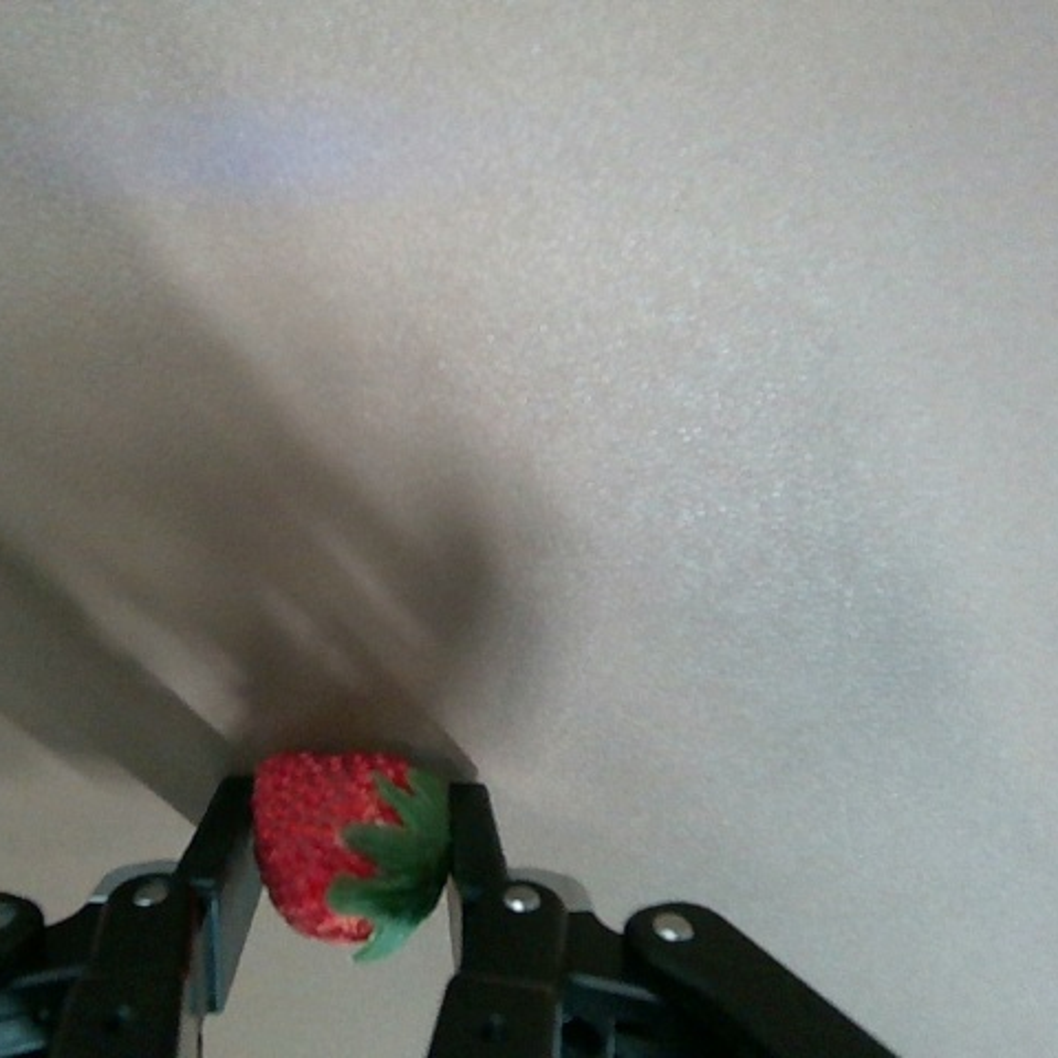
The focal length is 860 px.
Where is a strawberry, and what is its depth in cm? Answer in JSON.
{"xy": [349, 825], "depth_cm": 13.7}
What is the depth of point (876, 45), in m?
0.105
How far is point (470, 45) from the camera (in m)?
0.103
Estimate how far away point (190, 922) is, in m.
0.112
